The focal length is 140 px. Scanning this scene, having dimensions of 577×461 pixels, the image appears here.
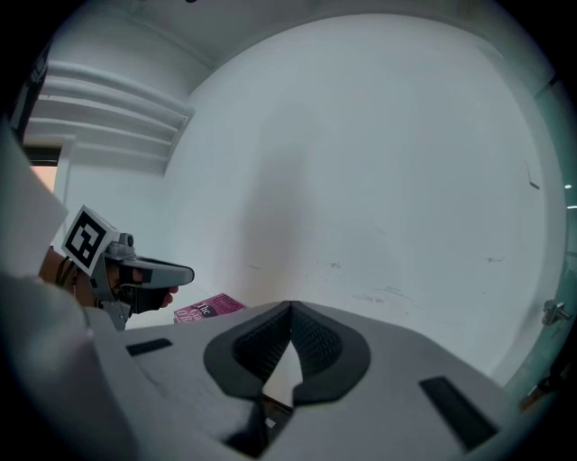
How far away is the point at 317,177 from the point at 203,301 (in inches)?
25.96

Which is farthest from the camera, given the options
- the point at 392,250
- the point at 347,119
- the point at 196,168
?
the point at 196,168

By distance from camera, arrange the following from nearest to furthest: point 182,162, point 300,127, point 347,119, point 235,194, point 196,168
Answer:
point 347,119 < point 300,127 < point 235,194 < point 196,168 < point 182,162

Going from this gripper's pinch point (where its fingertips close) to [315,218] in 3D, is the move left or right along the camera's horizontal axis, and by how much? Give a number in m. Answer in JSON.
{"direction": "right", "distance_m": 0.078}

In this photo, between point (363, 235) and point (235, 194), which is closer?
point (363, 235)

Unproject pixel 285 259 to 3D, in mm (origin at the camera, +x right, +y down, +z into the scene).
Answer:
(-14, 88, 428)

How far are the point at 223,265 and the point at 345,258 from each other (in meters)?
0.51

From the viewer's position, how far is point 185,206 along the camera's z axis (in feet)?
2.43

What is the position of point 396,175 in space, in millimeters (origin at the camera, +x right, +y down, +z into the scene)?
(268, -144, 278)

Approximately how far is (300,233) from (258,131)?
434 mm

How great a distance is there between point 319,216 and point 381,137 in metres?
0.28

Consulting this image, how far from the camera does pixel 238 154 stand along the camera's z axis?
1.665 feet

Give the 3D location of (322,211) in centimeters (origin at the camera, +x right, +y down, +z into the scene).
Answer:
(9.0, -5.8, 36.9)

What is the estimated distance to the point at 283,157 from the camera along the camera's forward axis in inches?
16.34

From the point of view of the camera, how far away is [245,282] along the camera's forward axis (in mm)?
514

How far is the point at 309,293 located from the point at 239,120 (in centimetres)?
77.7

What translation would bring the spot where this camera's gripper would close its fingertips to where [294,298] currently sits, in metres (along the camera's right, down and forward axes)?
(0.022, 0.165, 0.313)

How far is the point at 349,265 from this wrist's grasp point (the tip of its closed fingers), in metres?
0.29

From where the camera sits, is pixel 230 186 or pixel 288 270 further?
pixel 230 186

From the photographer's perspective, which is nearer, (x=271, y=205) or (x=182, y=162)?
(x=271, y=205)

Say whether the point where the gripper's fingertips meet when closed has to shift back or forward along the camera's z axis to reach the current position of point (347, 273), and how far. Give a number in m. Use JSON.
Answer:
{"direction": "forward", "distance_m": 0.238}

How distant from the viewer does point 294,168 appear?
15.76 inches

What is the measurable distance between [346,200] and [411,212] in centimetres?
16.9

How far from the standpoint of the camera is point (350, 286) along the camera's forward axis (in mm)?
342

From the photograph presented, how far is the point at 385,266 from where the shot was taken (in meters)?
0.30

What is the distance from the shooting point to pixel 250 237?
0.49 metres

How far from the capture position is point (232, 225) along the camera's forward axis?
53.3 centimetres
